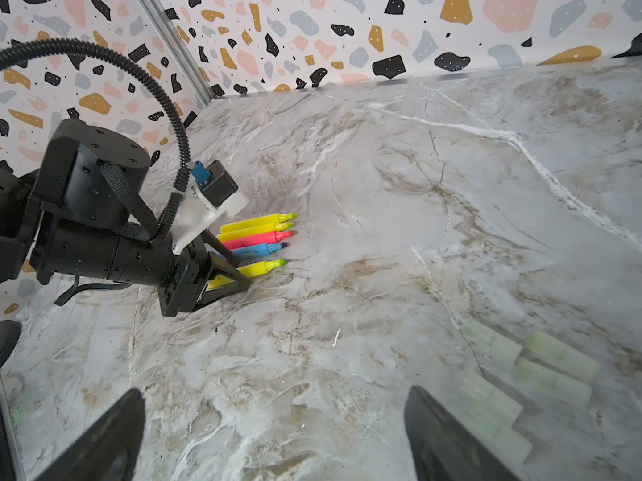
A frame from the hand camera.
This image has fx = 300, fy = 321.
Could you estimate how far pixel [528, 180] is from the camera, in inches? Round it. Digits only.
13
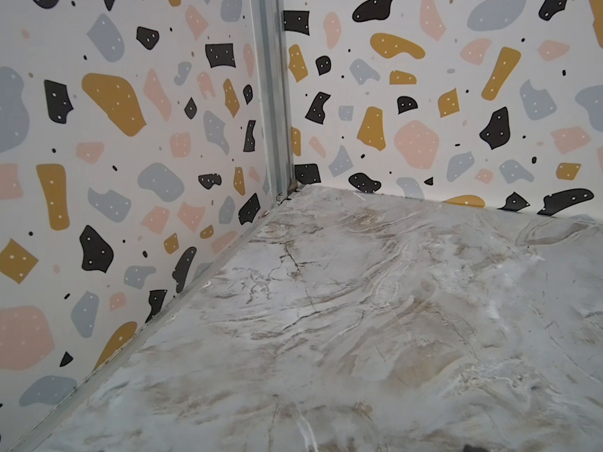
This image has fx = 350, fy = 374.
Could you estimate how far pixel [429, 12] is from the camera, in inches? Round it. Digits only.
17
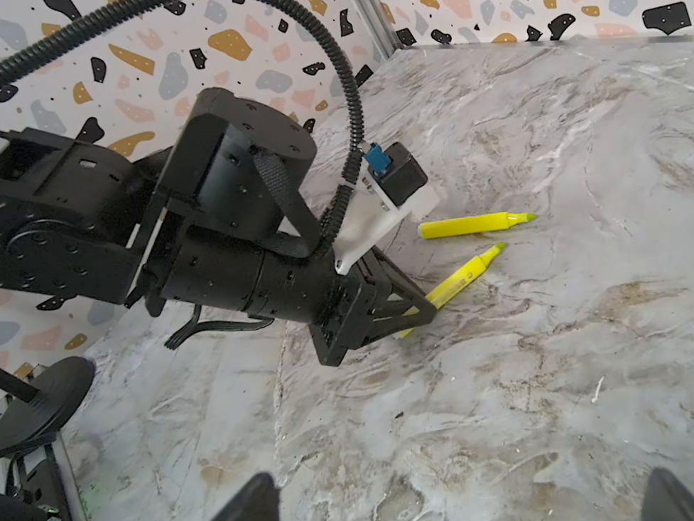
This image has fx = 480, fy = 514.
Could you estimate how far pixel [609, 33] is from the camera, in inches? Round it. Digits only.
22
